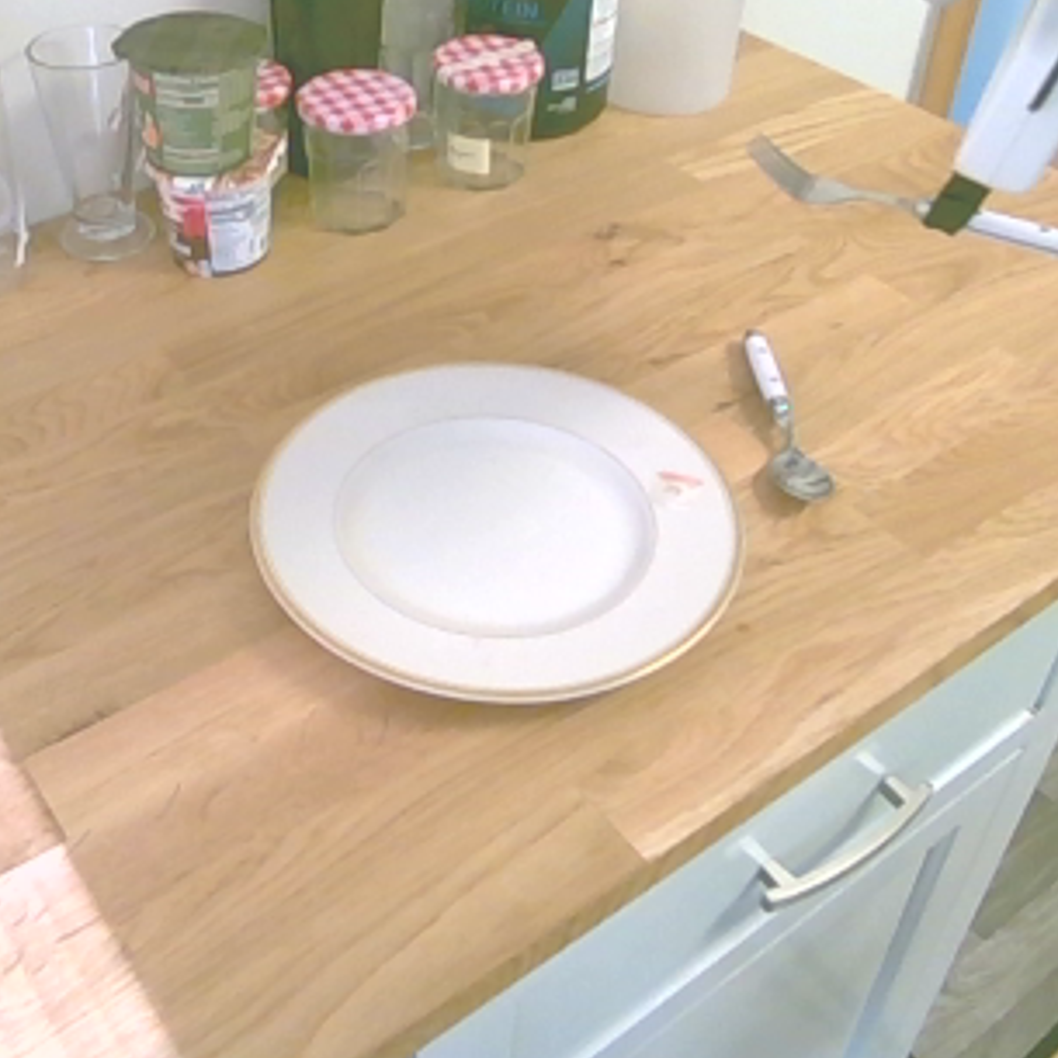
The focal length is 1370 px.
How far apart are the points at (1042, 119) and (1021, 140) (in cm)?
1.2
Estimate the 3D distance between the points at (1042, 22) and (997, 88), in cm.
3.1
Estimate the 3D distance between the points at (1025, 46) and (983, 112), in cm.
3.2
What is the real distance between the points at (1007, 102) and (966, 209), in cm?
14.6
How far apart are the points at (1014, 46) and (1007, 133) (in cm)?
3.7
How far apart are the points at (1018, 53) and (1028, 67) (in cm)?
0.7
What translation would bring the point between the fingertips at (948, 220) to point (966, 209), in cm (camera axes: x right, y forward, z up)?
-0.3, -2.6, 0.3
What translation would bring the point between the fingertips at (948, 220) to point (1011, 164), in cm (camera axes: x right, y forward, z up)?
-3.9, -14.9, 0.8
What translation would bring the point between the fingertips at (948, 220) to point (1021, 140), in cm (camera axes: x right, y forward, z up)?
-3.8, -15.7, 1.7
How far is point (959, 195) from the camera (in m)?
0.713
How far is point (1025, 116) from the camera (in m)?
0.580
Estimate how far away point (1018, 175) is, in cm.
59.5
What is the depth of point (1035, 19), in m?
0.571
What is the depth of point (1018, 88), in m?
0.575
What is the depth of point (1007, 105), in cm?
58.1
